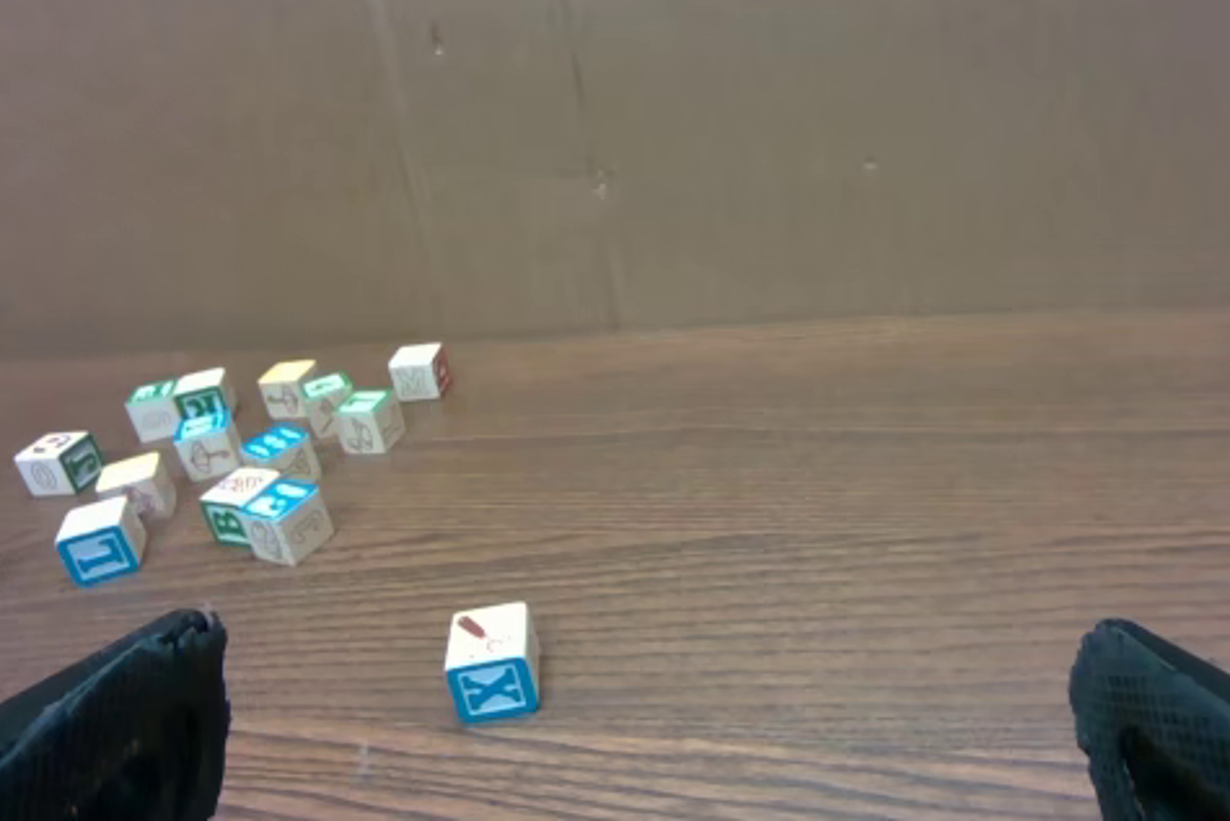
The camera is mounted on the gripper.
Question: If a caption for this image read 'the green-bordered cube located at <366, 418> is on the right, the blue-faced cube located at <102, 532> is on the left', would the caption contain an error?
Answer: no

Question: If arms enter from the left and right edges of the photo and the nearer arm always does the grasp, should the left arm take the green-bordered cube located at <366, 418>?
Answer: yes

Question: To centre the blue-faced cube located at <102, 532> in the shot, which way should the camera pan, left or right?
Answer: left

